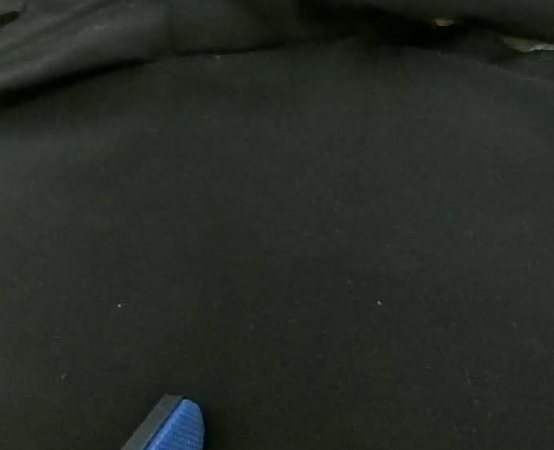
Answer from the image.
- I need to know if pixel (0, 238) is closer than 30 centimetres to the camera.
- yes
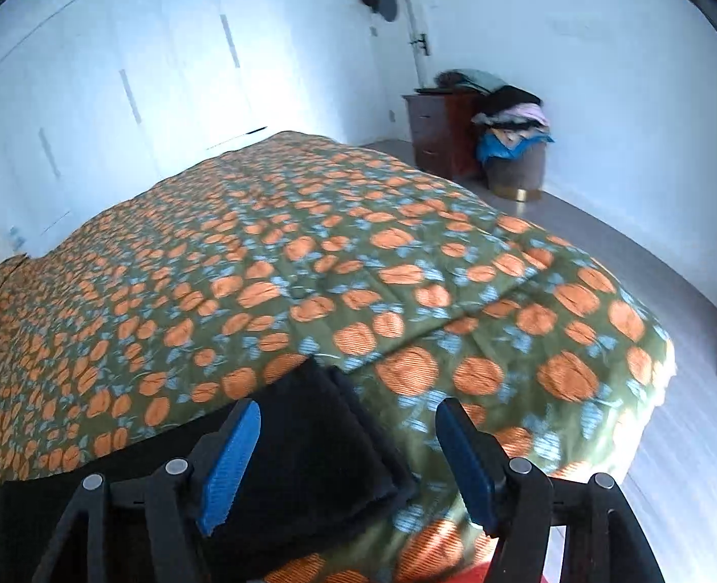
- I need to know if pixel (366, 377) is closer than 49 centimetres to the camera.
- yes
